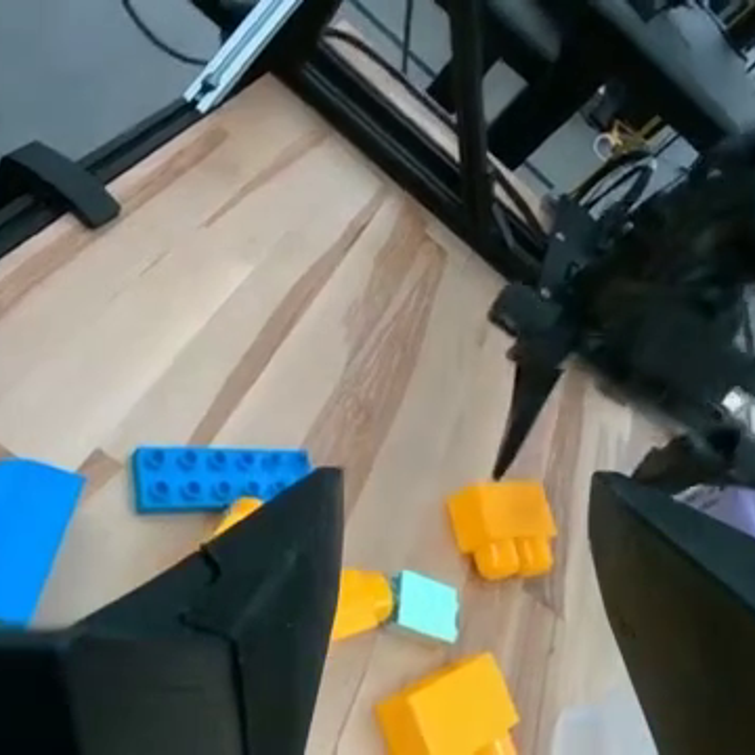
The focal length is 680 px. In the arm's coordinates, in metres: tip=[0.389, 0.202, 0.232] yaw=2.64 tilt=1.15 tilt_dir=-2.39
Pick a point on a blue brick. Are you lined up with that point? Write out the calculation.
Blue brick: at (191, 479)
Spot straight below the gripper: (75, 752)
Gap right in the picture: about 0.017 m
Gap up in the picture: about 0.121 m
Picture right, in the arm's axes = (cos(yaw), sin(yaw)) = (cos(2.64), sin(2.64)) = (-0.877, 0.481)
Picture up, in the arm's axes = (-sin(yaw), cos(yaw)) = (-0.481, -0.877)
Move = gap right * picture right + gap up * picture up = 0.017 * (-0.877, 0.481) + 0.121 * (-0.481, -0.877) = (-0.073, -0.098) m
Target = tip + move = (0.389, 0.202) + (-0.073, -0.098) = (0.316, 0.104) m
Distance to move = sqrt((-0.073)^2 + (-0.098)^2) = 0.122 m
Lined up (within 0.02 m)? 0.122 >= 0.02, so no
